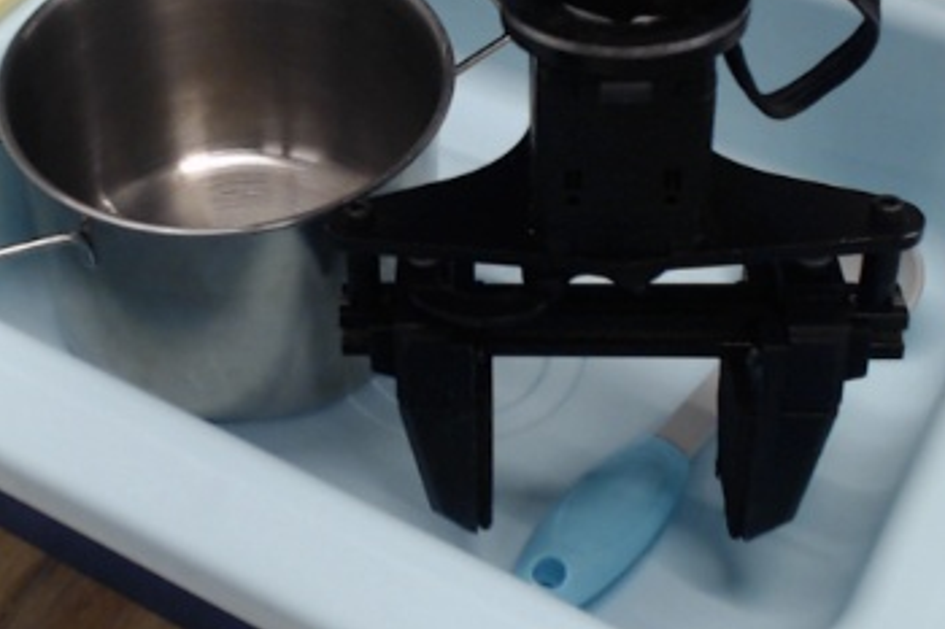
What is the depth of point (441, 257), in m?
0.287
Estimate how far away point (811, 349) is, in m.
0.283
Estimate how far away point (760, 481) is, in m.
0.303
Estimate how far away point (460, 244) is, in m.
0.286
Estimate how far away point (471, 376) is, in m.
0.294
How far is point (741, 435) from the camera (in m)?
0.316
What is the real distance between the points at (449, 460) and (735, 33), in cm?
10.0
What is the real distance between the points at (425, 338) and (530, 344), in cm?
2.2
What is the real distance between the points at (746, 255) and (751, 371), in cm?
3.3
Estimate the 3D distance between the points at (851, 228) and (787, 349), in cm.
2.4
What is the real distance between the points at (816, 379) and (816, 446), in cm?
1.7
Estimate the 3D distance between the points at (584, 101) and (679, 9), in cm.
2.3
